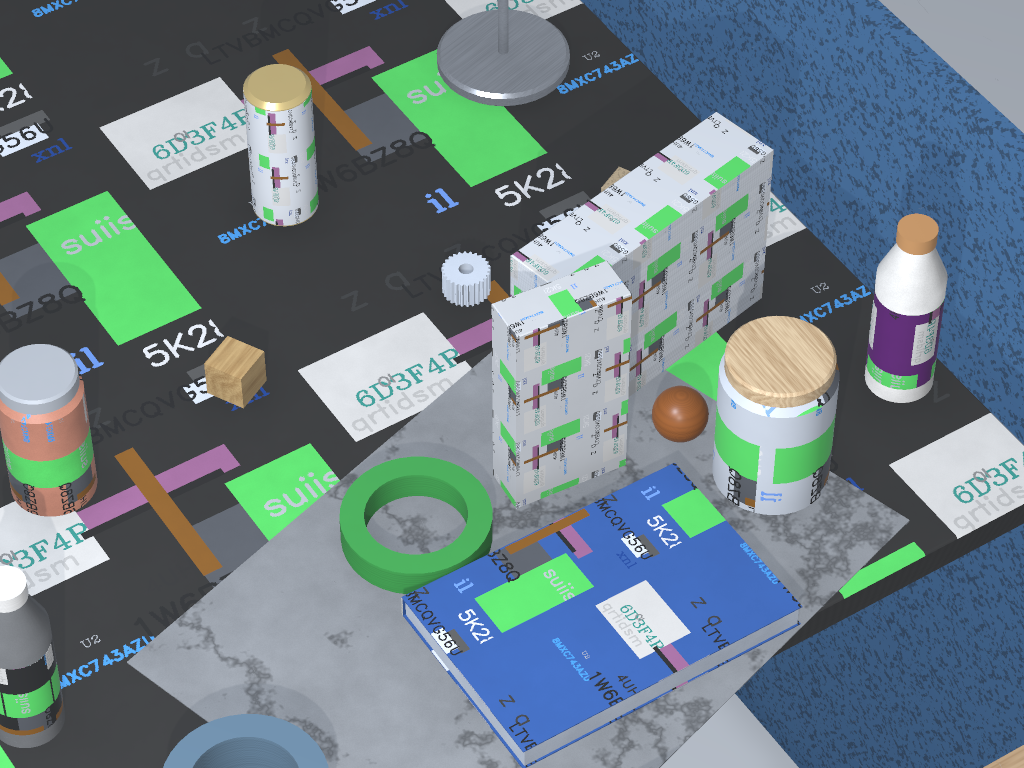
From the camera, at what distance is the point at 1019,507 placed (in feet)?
8.026

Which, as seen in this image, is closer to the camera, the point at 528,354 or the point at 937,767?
the point at 528,354

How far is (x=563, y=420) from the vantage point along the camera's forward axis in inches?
94.22

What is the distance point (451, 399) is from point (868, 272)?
472 millimetres

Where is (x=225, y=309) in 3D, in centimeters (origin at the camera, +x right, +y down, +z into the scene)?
(-22.4, -5.8, 257.9)

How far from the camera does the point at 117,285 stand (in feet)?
8.518

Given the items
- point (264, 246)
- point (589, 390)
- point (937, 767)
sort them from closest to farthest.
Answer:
point (589, 390) < point (264, 246) < point (937, 767)

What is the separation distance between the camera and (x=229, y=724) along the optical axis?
7.375 feet

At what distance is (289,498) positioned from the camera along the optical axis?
96.38 inches

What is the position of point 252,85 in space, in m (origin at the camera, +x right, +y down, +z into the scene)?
(-0.201, -0.231, 2.555)

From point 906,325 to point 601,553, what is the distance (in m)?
0.290

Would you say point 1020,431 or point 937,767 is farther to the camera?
point 937,767

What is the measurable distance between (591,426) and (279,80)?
0.386m

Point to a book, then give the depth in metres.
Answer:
(600,613), 2.347 metres

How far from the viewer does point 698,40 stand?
2.905 m

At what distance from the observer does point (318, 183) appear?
8.771 ft

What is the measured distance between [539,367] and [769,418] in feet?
0.553

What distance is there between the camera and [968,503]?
244.4cm
